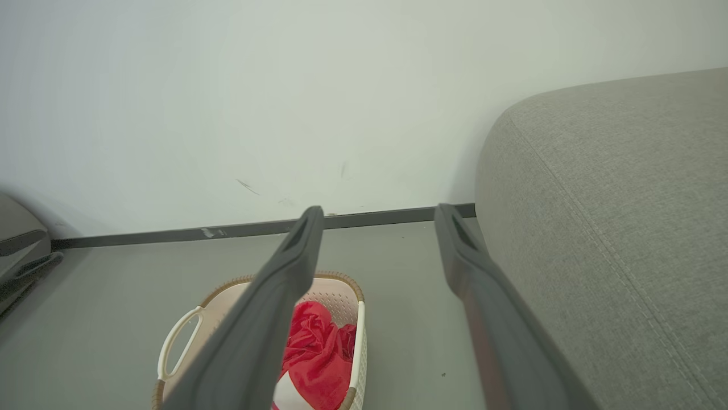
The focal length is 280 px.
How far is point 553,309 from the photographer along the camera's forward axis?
0.259m

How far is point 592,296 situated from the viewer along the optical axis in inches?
8.52

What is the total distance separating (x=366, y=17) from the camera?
1.409 feet

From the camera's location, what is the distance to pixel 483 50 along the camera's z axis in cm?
44.4

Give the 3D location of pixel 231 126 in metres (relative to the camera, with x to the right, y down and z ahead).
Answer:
(-0.277, -0.164, 0.583)

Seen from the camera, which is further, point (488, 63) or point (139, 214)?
point (139, 214)

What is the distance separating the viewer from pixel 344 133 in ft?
1.873

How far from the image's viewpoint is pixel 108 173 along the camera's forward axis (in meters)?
0.703

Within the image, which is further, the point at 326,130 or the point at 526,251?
the point at 326,130

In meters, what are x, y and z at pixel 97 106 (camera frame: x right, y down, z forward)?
(-0.571, -0.212, 0.572)

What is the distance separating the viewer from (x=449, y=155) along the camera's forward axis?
0.583 meters

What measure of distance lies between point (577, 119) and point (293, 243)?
0.372m

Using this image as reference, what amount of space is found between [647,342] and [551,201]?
0.469 ft

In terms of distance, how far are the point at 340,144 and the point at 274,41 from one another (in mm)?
217

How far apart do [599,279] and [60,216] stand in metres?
1.302

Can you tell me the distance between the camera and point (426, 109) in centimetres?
51.9

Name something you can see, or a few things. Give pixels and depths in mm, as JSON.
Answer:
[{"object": "basket", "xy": [359, 336], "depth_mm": 360}, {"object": "clothing", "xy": [315, 352], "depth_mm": 411}, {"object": "seat", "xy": [614, 228], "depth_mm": 220}]

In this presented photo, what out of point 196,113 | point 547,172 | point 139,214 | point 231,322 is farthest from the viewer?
point 139,214
